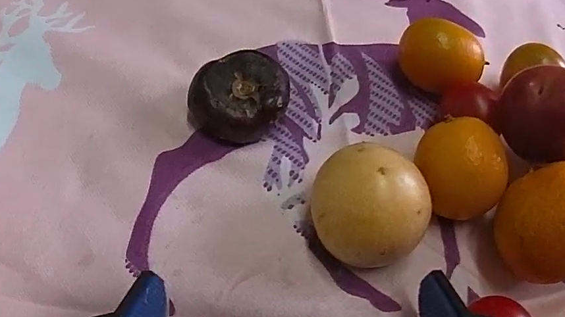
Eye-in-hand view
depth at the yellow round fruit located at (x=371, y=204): 5 in
